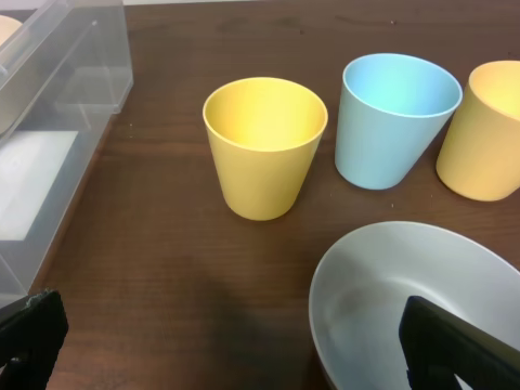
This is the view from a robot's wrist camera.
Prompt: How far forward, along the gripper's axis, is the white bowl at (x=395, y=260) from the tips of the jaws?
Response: About 4.3 inches

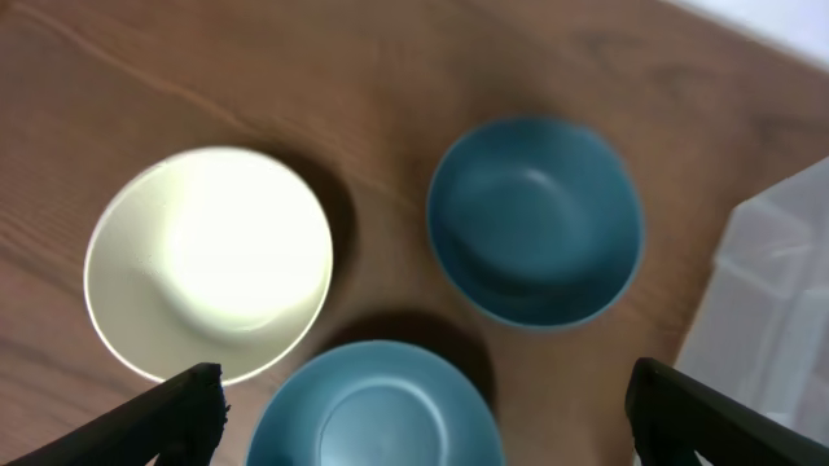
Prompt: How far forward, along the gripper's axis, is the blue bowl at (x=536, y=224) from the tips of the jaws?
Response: About 11.0 inches

